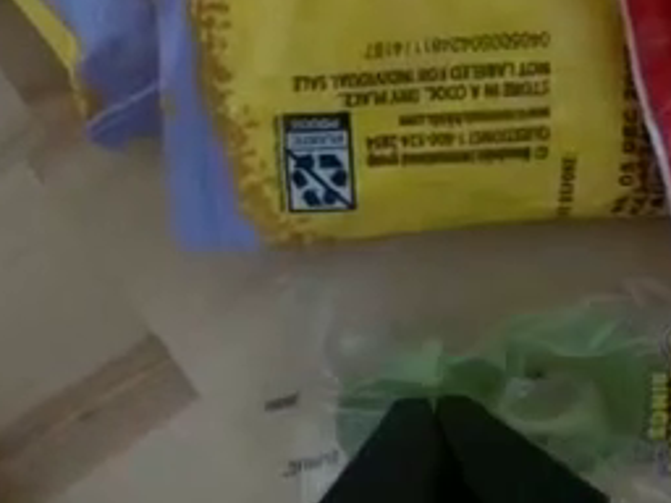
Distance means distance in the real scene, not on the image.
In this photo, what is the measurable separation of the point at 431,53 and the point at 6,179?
0.070m

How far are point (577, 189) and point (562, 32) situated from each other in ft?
0.063

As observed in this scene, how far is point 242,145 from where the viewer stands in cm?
11.0

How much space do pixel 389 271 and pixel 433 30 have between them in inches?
1.41

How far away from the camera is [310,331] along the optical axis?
126 mm

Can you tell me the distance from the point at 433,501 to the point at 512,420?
0.144ft

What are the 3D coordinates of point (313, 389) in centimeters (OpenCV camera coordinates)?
(-0.3, 2.1, 12.8)

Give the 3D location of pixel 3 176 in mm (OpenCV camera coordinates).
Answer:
(-51, -11, 131)

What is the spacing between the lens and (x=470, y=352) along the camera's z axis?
4.71 inches

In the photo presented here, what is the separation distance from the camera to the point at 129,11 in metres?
0.113

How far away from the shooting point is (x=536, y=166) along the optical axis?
4.12 inches

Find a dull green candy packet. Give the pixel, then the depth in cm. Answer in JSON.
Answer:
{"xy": [562, 394], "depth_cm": 11.6}

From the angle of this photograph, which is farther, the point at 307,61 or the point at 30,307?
the point at 30,307

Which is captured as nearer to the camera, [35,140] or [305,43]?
[305,43]

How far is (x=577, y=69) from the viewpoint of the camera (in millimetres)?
101

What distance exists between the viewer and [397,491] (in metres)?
0.077

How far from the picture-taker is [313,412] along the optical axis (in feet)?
0.422

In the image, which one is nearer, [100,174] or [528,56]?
[528,56]

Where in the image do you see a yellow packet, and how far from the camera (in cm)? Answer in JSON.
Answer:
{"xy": [391, 22], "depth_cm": 10.2}
